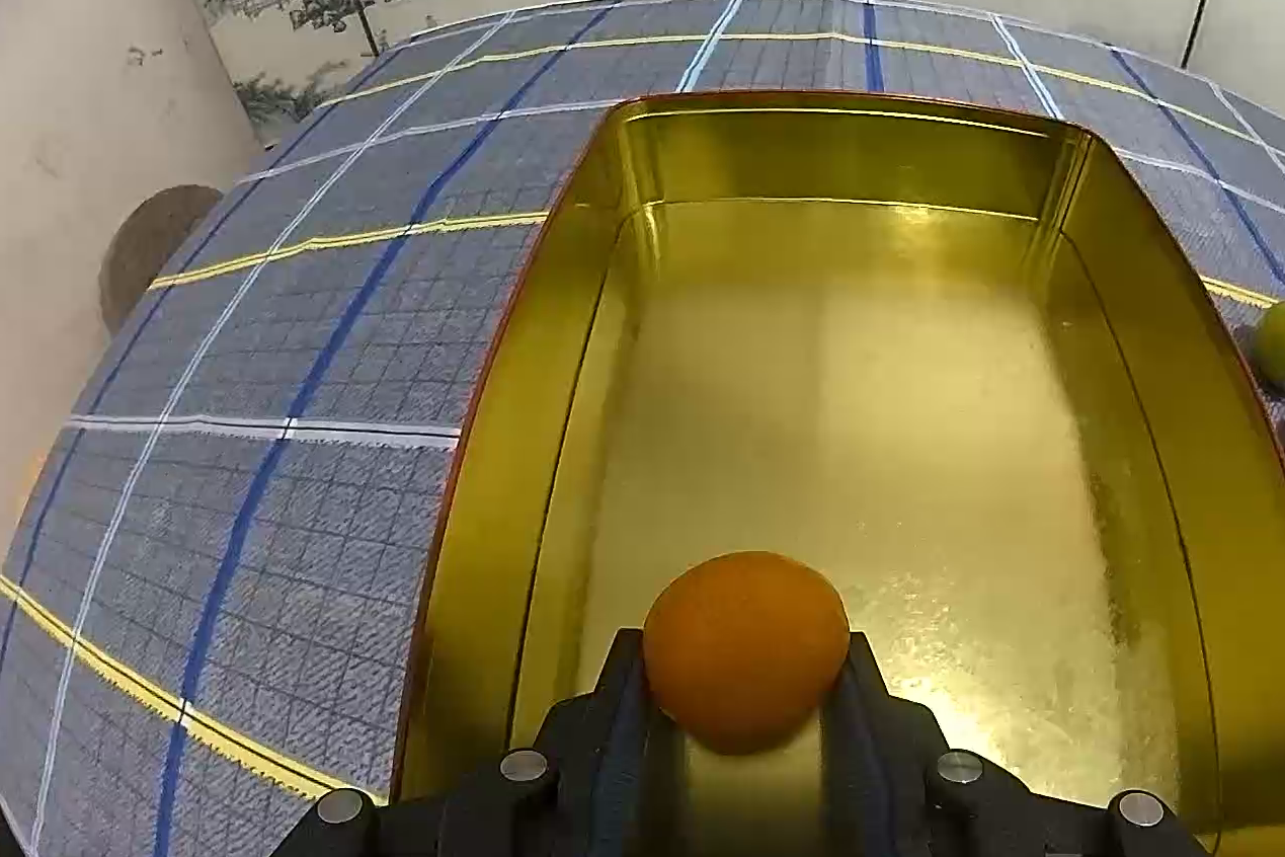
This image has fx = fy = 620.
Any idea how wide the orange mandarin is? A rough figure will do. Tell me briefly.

The orange mandarin: about 0.04 meters.

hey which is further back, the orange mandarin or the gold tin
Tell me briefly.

The farther one is the gold tin.

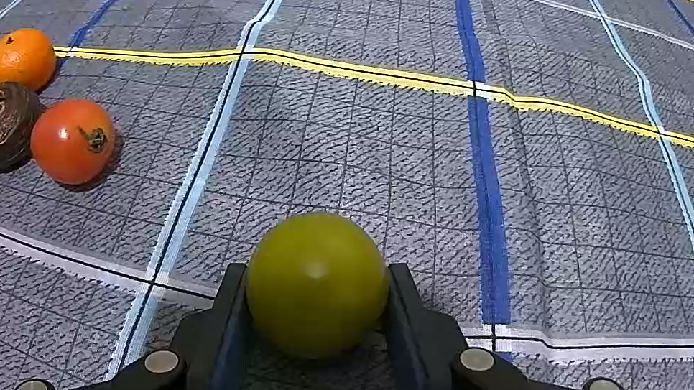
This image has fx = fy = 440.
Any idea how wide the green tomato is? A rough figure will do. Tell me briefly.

The green tomato: about 0.03 meters.

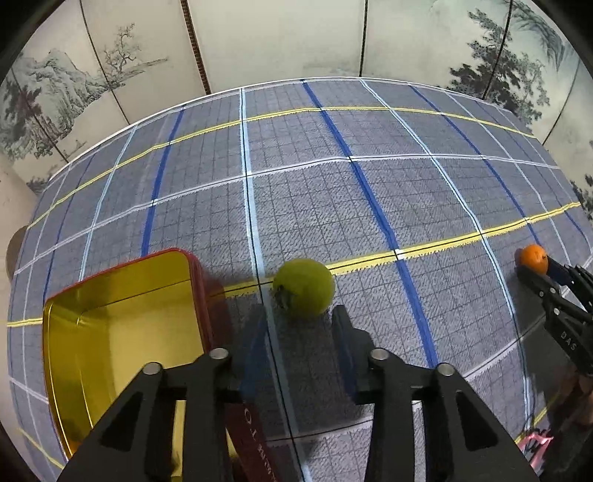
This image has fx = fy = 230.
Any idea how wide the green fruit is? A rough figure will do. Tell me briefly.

The green fruit: about 0.04 meters.

